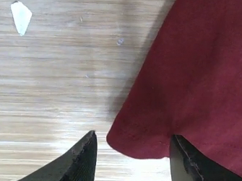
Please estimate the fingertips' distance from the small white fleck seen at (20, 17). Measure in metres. It measures 0.081 m.
